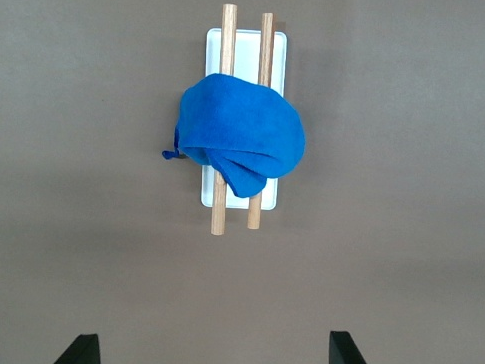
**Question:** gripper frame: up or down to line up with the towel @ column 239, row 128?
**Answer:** Up.

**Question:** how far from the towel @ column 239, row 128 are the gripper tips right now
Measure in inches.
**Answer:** 10.4 inches.

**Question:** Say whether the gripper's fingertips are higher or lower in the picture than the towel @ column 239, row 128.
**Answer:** Lower.

